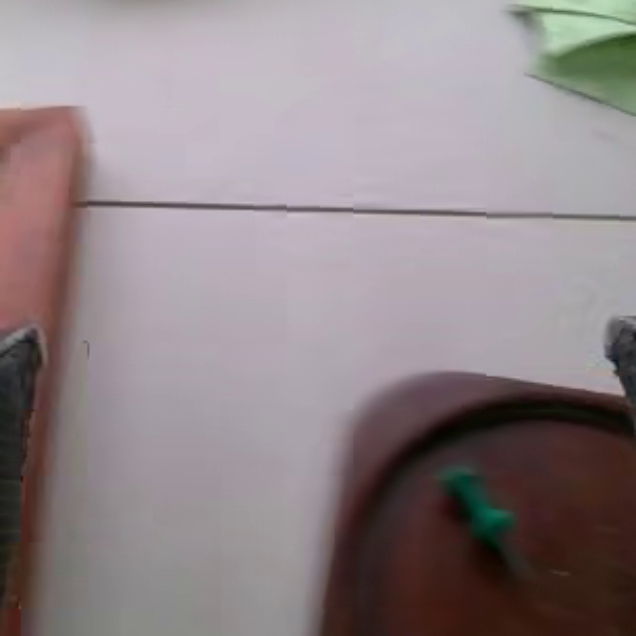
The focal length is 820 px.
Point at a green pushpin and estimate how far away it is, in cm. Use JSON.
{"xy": [491, 522], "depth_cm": 13.8}
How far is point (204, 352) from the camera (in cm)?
17.5
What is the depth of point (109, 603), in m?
0.14
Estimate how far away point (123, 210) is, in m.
0.20
